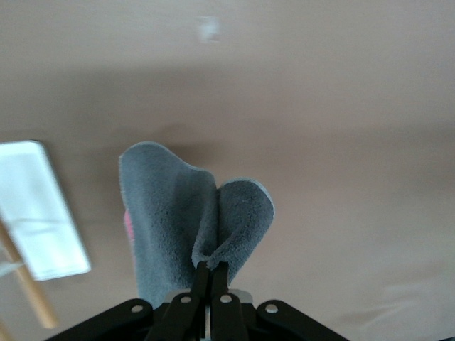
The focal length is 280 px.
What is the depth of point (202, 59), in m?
0.366
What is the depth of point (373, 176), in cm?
52.2
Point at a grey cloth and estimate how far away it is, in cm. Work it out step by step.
Location: (188, 222)
Endpoints: (132, 227), (272, 204)
Span in the image = √((272 − 132)² + (227 − 204)²) = 142 px
True span ≈ 9.7 cm
Depth = focal length × true span / span in the image = 280 × 9.7 / 142 = 19.1 cm
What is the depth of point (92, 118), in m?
0.370
